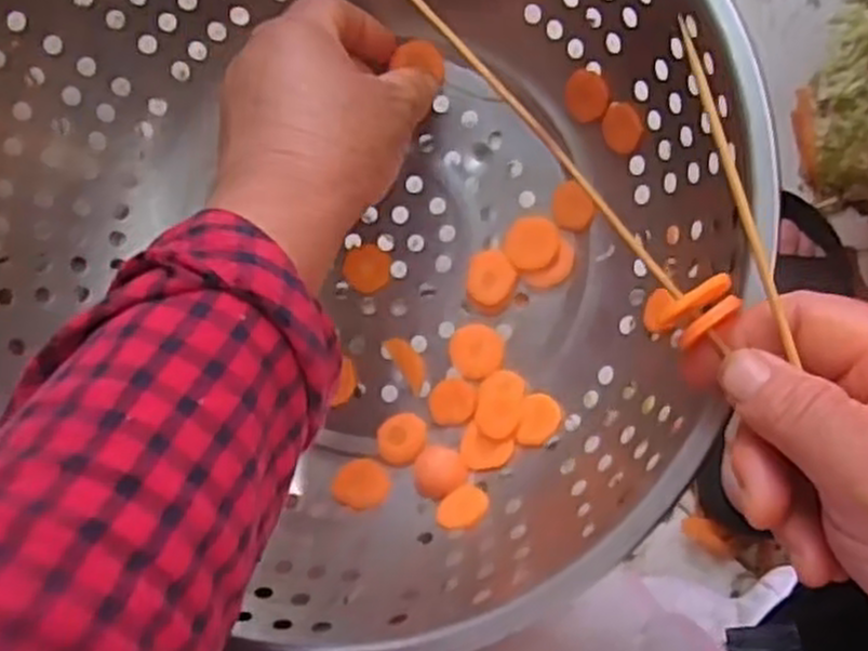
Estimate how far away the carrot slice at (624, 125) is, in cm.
38.1
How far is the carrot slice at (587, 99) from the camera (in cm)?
39.1
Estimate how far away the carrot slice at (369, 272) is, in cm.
41.8
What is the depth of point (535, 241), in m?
0.403
